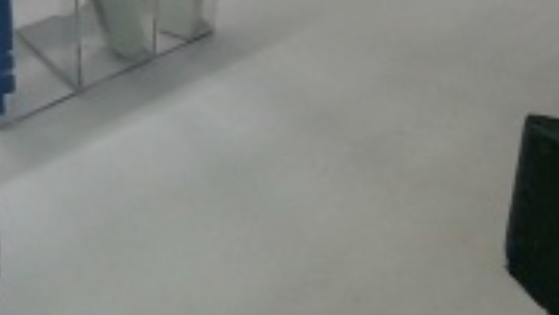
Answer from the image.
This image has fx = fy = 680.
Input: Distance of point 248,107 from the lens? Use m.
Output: That's 0.306 m.
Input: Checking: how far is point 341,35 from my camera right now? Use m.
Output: 0.357 m, roughly.
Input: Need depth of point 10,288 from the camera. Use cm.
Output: I'd say 22.2 cm.
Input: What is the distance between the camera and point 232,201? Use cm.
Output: Point 232,201 sits about 26.6 cm away.
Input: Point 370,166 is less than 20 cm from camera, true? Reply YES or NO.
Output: NO
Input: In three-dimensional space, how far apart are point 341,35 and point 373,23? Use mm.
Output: It comes to 25 mm.
